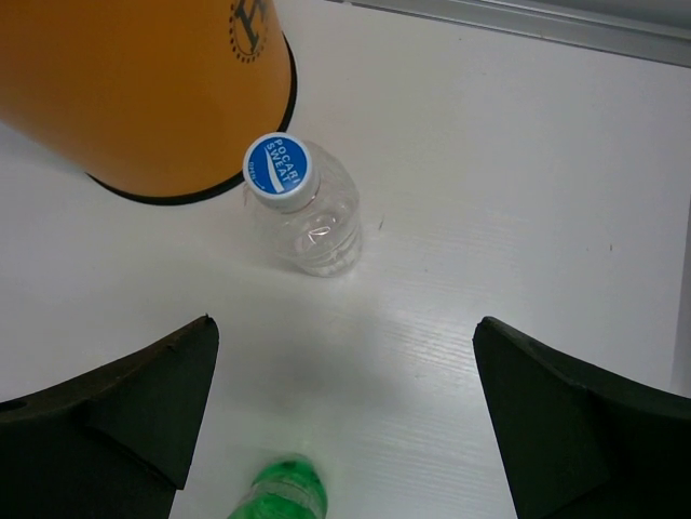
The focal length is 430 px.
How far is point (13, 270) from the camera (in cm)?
38.0
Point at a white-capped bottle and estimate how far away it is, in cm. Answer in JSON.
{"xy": [300, 194], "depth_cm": 17.6}
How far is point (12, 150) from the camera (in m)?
0.399
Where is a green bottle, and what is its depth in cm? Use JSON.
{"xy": [286, 491], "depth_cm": 27.5}
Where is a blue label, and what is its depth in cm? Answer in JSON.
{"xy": [276, 167], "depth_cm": 17.3}
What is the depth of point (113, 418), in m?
0.082
